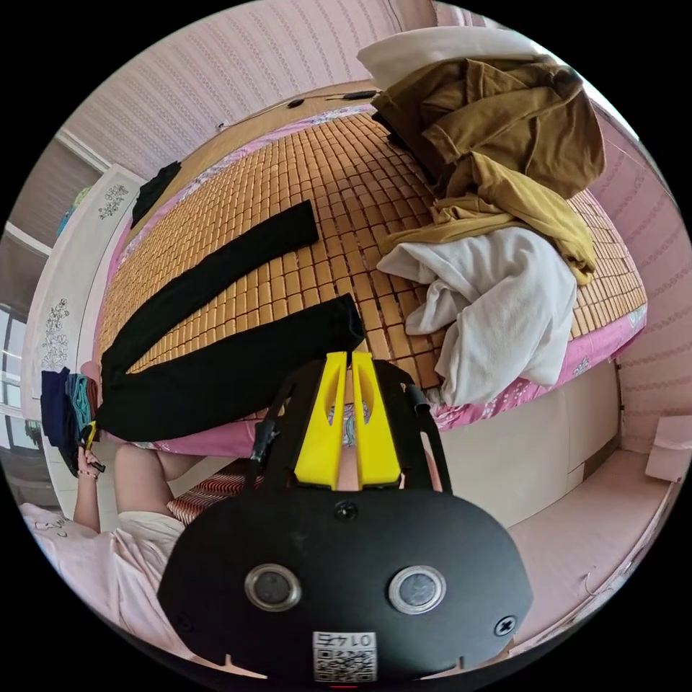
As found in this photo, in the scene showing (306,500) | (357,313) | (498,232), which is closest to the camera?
(306,500)

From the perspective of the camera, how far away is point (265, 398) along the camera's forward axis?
0.299 metres

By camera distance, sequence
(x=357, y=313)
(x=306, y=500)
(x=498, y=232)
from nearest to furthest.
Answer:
(x=306, y=500) < (x=498, y=232) < (x=357, y=313)

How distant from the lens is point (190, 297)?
1.276 feet

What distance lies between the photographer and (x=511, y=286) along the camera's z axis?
0.521ft

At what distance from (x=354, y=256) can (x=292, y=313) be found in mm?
136

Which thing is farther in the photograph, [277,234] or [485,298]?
[277,234]

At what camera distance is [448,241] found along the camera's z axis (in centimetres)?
19.7

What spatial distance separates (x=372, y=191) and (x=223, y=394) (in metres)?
0.479

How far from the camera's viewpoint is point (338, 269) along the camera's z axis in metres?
0.311

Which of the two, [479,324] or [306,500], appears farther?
[479,324]

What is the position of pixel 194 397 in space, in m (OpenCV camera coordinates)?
(-0.293, 0.085, 0.331)

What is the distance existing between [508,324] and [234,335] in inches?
15.76

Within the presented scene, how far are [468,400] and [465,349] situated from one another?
0.061 metres

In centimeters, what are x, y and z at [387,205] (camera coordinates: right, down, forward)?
(8.1, -27.2, 31.1)

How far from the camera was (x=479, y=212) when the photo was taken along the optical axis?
171mm

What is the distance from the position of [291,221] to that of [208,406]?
1.287 feet

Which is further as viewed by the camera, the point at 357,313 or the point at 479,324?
the point at 357,313

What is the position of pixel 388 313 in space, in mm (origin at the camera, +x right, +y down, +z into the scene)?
(63, -57, 280)

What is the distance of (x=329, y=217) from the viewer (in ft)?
1.102

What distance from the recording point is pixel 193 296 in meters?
0.387

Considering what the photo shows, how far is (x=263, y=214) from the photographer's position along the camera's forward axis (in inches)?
15.40

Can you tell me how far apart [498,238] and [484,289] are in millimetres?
66
